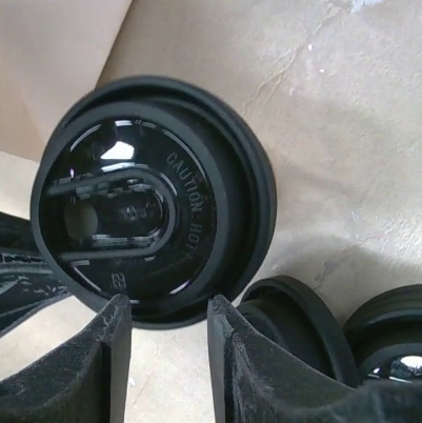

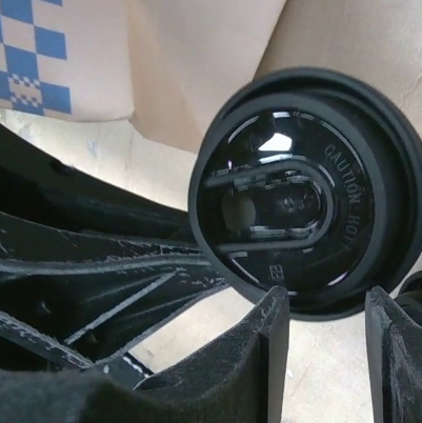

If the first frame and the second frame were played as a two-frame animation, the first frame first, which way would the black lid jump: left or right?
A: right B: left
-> A
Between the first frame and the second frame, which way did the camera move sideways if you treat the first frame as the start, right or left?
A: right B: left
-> B
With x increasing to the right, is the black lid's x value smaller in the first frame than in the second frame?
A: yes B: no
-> A
